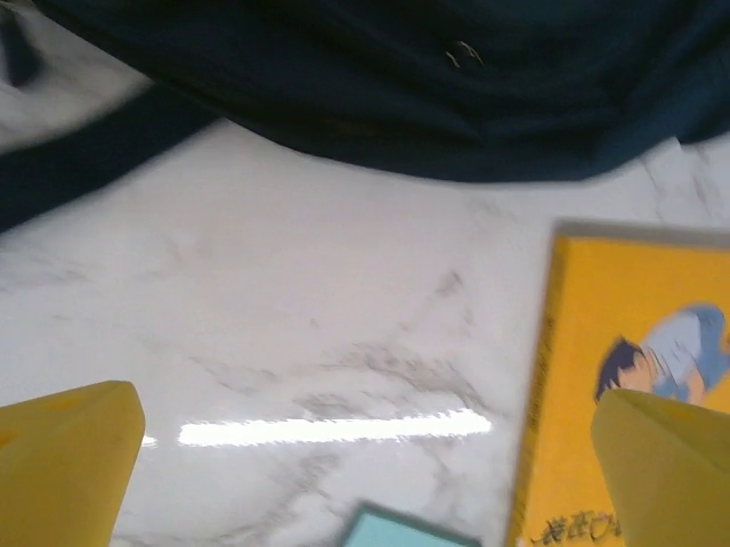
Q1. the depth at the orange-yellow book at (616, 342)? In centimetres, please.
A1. 21.7

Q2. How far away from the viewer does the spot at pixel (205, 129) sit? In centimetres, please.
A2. 17.0

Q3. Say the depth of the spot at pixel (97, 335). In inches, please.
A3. 6.7

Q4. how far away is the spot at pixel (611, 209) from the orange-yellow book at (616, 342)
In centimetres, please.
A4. 6.6

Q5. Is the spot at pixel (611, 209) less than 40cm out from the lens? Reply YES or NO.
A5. YES.

